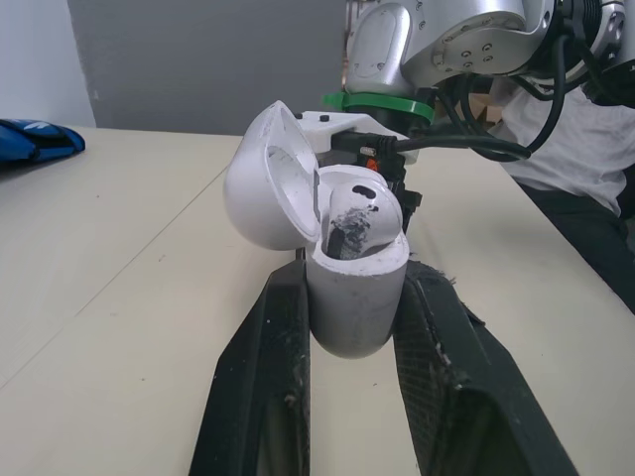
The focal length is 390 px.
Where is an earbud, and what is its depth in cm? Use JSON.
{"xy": [367, 220], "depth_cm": 7.2}
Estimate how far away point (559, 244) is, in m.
0.380
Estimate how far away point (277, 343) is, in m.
0.063
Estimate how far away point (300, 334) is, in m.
0.065
